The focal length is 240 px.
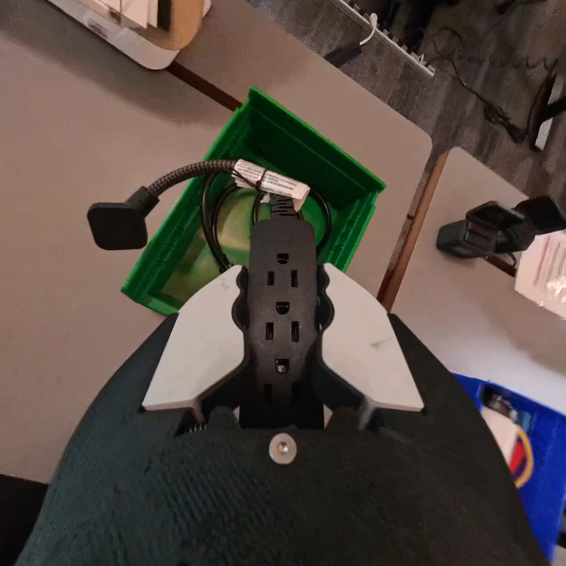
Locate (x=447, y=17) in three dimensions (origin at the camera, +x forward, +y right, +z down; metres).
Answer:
(1.400, 0.973, -1.567)

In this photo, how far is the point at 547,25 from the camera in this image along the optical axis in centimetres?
162.0

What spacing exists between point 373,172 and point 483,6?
2.113 m

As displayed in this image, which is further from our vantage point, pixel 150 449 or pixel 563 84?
pixel 563 84

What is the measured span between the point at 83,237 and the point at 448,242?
22.75 inches

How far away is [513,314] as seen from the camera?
49.7 centimetres

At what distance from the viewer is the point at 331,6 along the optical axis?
123.2 centimetres

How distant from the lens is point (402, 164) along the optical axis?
1.500ft

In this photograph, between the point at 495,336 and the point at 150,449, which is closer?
the point at 150,449

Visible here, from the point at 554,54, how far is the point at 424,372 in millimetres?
2880

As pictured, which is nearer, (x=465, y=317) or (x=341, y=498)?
(x=341, y=498)

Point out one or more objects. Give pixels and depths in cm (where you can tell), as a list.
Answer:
- table [76, 153]: 32.5 cm
- coiled thin black cord [211, 220]
- white tag [269, 183]: 16.4 cm
- black power strip [282, 309]: 12.2 cm
- green bin [309, 147]: 32.6 cm
- flat black plug [118, 225]: 15.4 cm

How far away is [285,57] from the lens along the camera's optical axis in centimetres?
40.5

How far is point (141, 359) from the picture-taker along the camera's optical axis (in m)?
0.074

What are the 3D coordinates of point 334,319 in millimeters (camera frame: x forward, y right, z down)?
(90, 19, 14)

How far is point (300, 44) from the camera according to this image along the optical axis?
0.413 metres

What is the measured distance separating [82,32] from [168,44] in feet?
0.580

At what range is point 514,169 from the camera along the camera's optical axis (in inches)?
59.52
